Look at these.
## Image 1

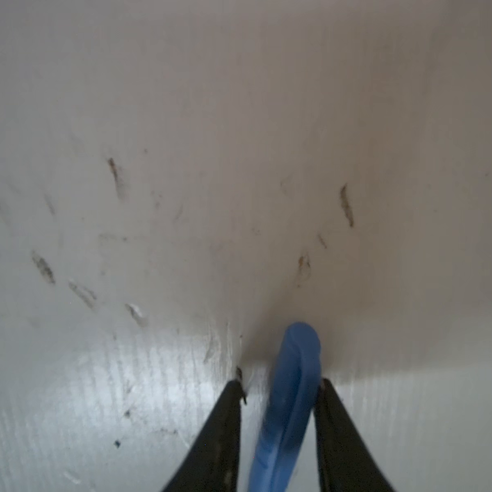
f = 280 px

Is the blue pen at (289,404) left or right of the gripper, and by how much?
Approximately 0.005 m to the right.
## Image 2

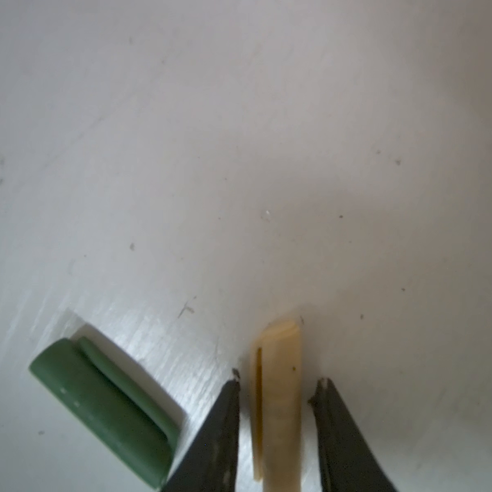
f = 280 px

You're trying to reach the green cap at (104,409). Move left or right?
Should be left.
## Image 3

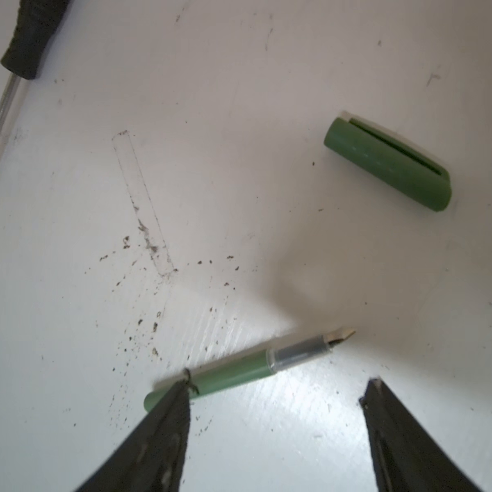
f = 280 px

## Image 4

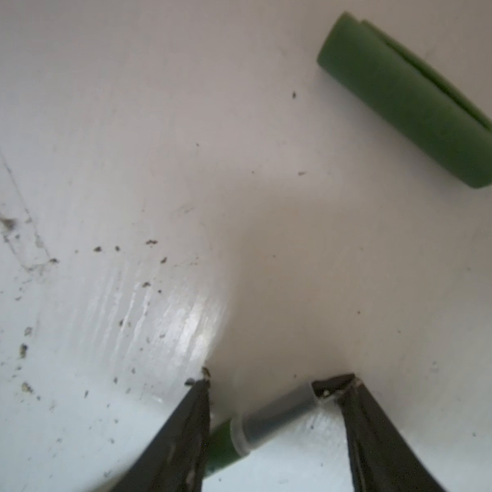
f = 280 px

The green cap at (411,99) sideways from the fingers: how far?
Roughly 0.036 m to the right.
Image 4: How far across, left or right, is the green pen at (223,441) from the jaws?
It comes to 0.018 m to the left.
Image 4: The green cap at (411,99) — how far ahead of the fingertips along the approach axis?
0.018 m.
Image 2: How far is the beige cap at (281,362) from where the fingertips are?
Around 0.015 m to the beige cap at (281,362).
